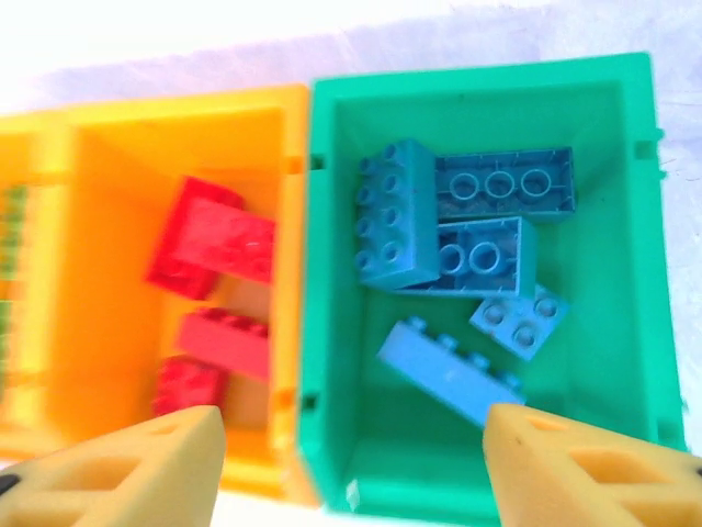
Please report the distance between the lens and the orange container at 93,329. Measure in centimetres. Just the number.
20.3
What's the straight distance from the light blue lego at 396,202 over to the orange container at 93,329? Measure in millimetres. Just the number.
154
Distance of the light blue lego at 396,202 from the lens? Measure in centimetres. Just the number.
18.9
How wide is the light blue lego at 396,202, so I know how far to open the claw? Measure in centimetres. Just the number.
3.5
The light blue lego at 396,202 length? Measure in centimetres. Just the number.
6.4
